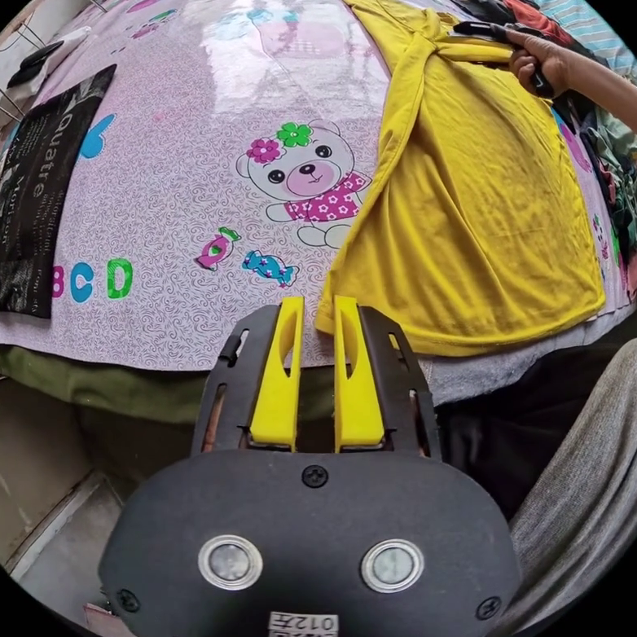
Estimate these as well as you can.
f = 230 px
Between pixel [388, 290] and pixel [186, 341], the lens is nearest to pixel [186, 341].
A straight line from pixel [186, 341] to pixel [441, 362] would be 0.223 meters long.
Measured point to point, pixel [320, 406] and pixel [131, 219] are 0.241 meters apart.
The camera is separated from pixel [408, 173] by 0.183 meters.
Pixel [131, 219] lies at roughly 0.154 meters from the camera.
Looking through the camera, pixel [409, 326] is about 0.195 meters away.
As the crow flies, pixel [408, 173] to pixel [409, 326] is 0.145 meters.
